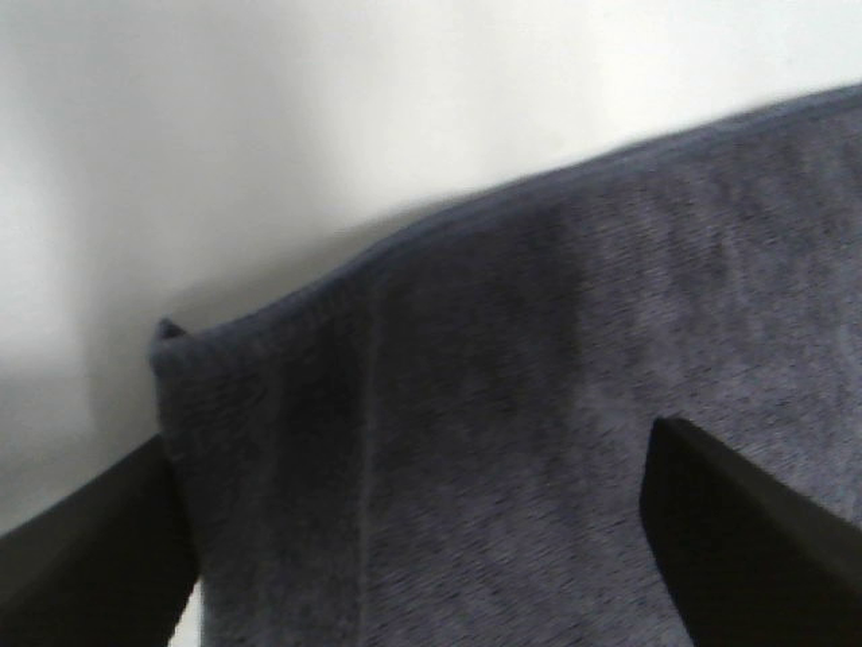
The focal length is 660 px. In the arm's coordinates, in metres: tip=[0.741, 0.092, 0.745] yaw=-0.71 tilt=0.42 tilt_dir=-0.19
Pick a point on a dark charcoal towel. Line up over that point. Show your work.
Dark charcoal towel: pixel (408, 445)
Spot straight below the gripper: (398, 438)
Error right in the picture ≈ 0.002 m
Error up in the picture ≈ -0.002 m
Picture right, in the arm's axes = (cos(yaw), sin(yaw)) = (cos(-0.71), sin(-0.71)) = (0.758, -0.652)
Picture up, in the arm's axes = (-sin(yaw), cos(yaw)) = (0.652, 0.758)
Move = error right × picture right + error up × picture up = 0.002 × (0.758, -0.652) + (-0.002) × (0.652, 0.758) = (0.000, -0.003) m
New position = tip + move = (0.741, 0.092) + (0.000, -0.003) = (0.741, 0.089) m
Distance to move = √(0.000² + (-0.003)²) = 0.003 m
Lined up to begin with (within 0.02 m)? 0.003 < 0.02, so yes
